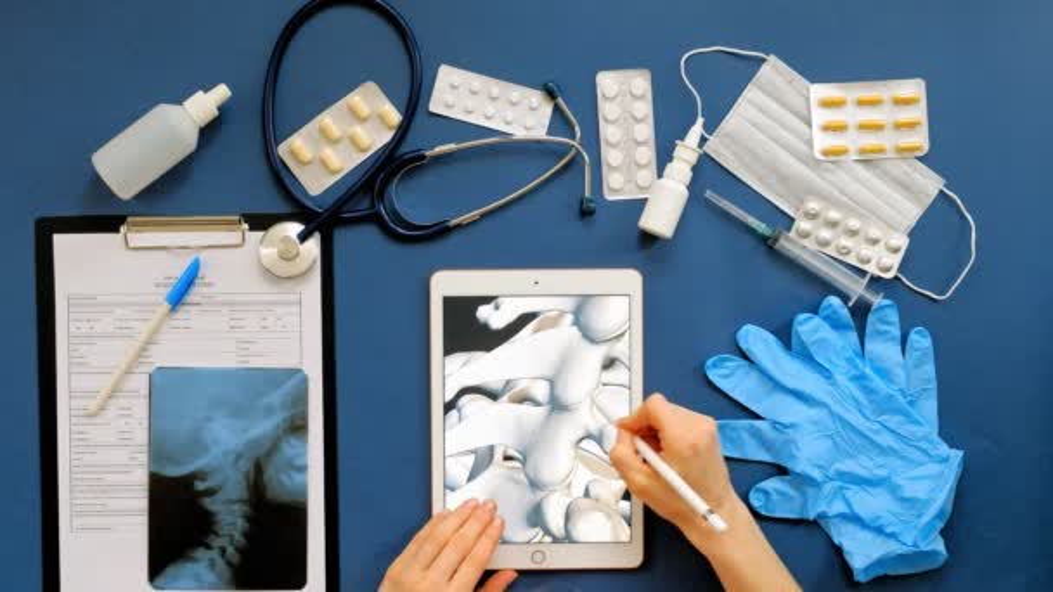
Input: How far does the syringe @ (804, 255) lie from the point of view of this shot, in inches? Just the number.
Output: 42.7
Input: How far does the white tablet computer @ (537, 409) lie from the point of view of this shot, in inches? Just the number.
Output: 42.5
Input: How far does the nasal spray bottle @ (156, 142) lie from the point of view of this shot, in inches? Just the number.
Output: 41.9
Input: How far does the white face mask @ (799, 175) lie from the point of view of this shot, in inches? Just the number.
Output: 43.0
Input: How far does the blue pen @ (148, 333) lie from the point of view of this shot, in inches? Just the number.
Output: 42.6
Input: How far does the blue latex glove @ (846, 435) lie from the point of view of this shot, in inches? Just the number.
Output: 42.2
